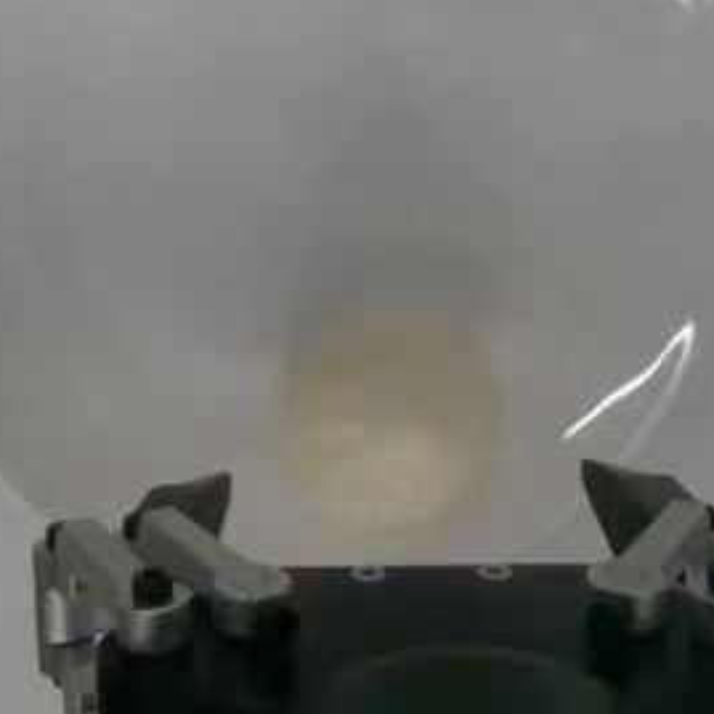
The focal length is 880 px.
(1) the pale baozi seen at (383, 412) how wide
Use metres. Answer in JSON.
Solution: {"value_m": 0.085}
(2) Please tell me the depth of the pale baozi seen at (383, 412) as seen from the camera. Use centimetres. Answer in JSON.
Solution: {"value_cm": 32.9}
